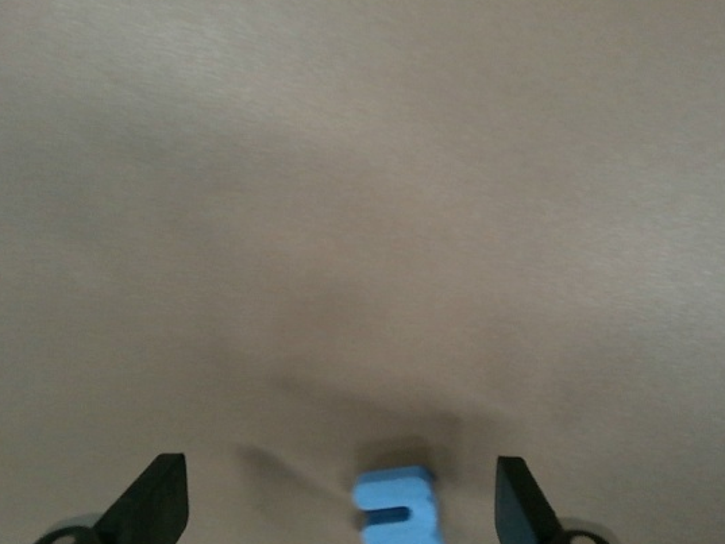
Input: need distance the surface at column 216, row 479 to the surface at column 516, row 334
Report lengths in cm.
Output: The distance is about 10.9 centimeters.
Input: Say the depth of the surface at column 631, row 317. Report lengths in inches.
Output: 6.0 inches or so.
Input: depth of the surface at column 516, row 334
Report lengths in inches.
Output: Looks like 6.1 inches.
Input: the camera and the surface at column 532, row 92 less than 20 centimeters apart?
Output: Yes
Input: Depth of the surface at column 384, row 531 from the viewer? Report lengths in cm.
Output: Depth: 16.2 centimeters.
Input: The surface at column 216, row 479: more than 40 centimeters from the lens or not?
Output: No
